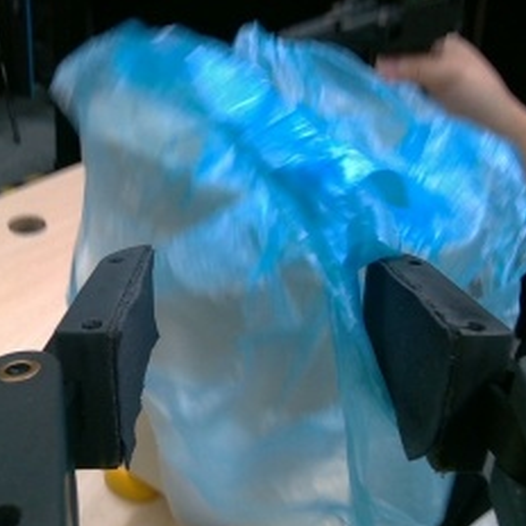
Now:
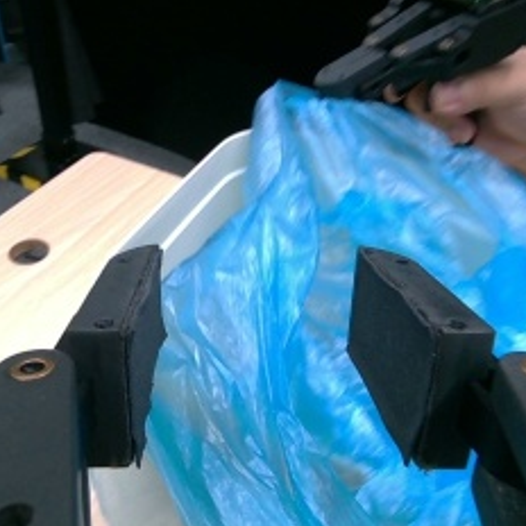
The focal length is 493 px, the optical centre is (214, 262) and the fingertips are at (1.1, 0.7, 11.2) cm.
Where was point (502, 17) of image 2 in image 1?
[429, 8]
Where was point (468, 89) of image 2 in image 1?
[404, 67]
